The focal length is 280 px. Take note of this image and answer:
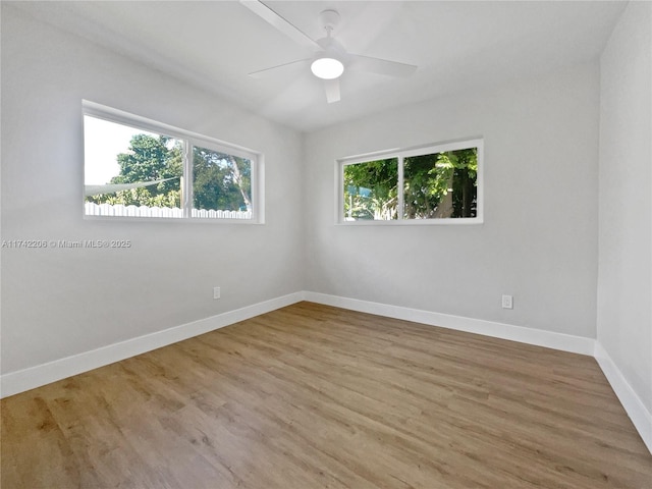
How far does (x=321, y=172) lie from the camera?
4020 mm

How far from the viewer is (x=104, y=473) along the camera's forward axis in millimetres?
1243

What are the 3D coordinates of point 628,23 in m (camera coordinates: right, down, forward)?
(1.89, -1.38, 1.76)

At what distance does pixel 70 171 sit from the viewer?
6.81ft

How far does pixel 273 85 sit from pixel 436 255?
2429 mm

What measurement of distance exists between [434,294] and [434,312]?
0.64 feet

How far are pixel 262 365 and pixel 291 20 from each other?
2515 mm

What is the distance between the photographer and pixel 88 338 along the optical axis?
216cm

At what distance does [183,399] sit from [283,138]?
10.6 feet

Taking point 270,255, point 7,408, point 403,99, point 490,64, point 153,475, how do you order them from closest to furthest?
1. point 153,475
2. point 7,408
3. point 490,64
4. point 403,99
5. point 270,255

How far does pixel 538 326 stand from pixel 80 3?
4265 mm

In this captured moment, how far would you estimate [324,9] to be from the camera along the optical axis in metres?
1.79

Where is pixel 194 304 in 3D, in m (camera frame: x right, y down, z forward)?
(-1.35, 0.61, 2.87)

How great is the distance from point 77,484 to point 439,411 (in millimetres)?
1784

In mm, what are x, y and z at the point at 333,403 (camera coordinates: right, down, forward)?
(47, 988, 1744)

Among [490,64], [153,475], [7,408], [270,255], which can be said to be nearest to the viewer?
[153,475]

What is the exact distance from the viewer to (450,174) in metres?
3.08

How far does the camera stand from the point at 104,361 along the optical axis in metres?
2.23

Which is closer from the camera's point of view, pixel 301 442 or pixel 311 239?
pixel 301 442

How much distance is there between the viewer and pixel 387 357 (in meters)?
2.39

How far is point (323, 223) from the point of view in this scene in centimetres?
403

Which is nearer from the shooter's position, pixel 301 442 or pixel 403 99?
pixel 301 442

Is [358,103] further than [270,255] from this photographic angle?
No
